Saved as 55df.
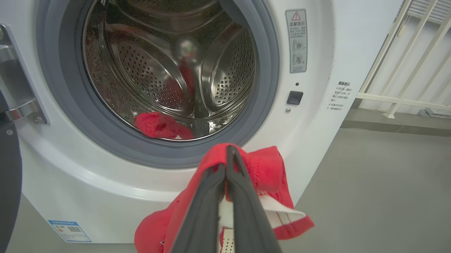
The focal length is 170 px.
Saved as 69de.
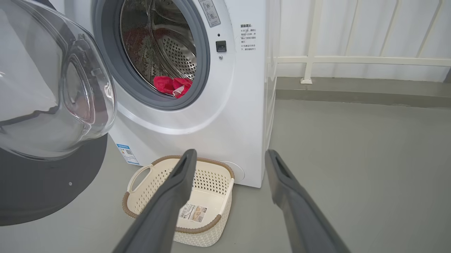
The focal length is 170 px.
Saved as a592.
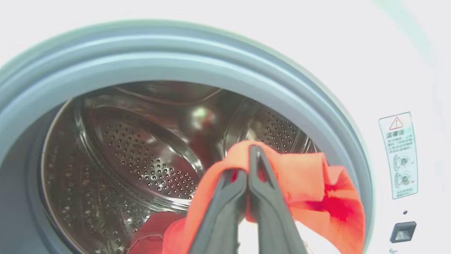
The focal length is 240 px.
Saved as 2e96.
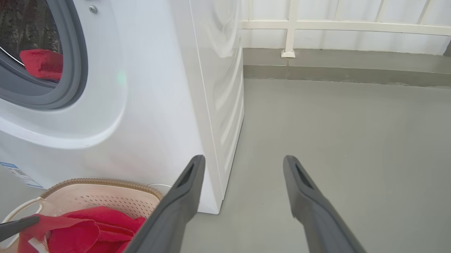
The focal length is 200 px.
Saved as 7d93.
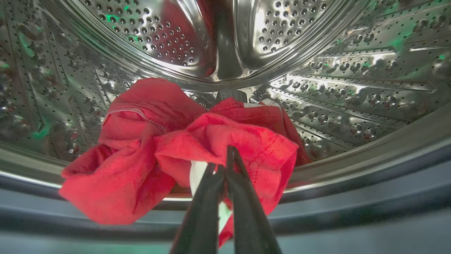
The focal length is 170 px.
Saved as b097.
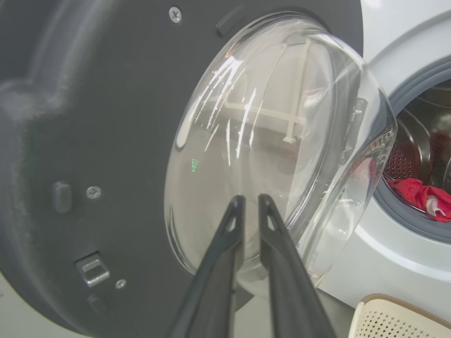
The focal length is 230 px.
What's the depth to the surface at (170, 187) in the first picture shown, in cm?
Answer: It's about 37.5 cm away.
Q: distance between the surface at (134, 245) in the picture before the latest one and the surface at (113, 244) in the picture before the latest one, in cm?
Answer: 1.6 cm
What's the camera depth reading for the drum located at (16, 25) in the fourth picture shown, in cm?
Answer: That's 45.3 cm.
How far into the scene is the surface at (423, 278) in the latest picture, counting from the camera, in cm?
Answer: I'd estimate 43.3 cm.
